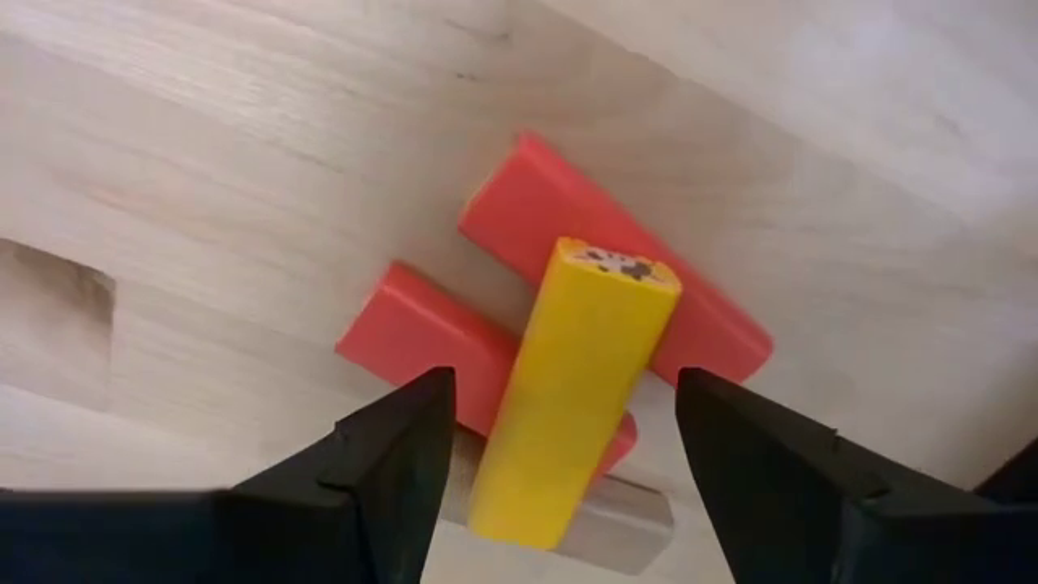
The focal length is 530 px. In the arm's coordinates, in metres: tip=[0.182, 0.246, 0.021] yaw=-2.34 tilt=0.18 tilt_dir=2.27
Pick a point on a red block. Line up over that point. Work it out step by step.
Red block: pixel (539, 203)
Going straight down, the gripper lands at: (571, 382)
Offset right in the image ≈ -0.008 m
Offset up in the image ≈ 0.033 m
Image right, in the arm's axes = (cos(yaw), sin(yaw)) = (cos(-2.34), sin(-2.34)) = (-0.696, -0.718)
Image up, in the arm's axes = (-sin(yaw), cos(yaw)) = (0.718, -0.696)
Move = offset right · image right + offset up · image up = -0.008 · (-0.696, -0.718) + 0.033 · (0.718, -0.696) = (0.029, -0.017) m
Goal = tip + move = (0.182, 0.246) + (0.029, -0.017) = (0.211, 0.229) m
Length of the move = √(0.029² + (-0.017)²) = 0.034 m
Lined up to begin with (within 0.02 m)? 0.034 ≥ 0.02, so no
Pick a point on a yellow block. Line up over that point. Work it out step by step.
Yellow block: pixel (607, 297)
Going straight down, the gripper lands at: (571, 382)
Offset right in the image ≈ 0.005 m
Offset up in the image ≈ 0.020 m
Image right, in the arm's axes = (cos(yaw), sin(yaw)) = (cos(-2.34), sin(-2.34)) = (-0.696, -0.718)
Image up, in the arm's axes = (-sin(yaw), cos(yaw)) = (0.718, -0.696)
Move = offset right · image right + offset up · image up = 0.005 · (-0.696, -0.718) + 0.020 · (0.718, -0.696) = (0.011, -0.018) m
Goal = tip + move = (0.182, 0.246) + (0.011, -0.018) = (0.193, 0.228) m
Length of the move = √(0.011² + (-0.018)²) = 0.021 m
Lined up to begin with (within 0.02 m)? 0.021 ≥ 0.02, so no
